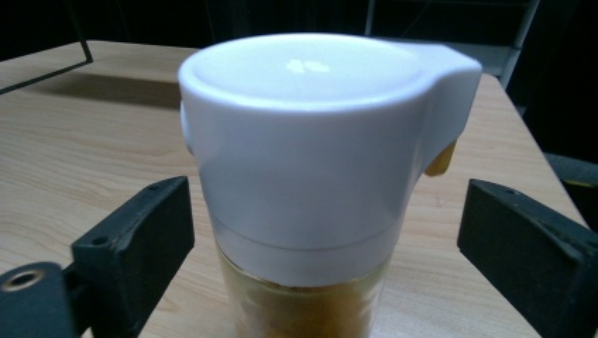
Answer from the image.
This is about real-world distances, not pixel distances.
point-to-point distance point (82, 195)–point (65, 220): 3.4 centimeters
range to point (82, 195): 29.3 centimeters
point-to-point distance point (148, 107)–point (62, 249): 26.6 centimeters
point (172, 313) to point (226, 16) dist: 160.0 centimeters
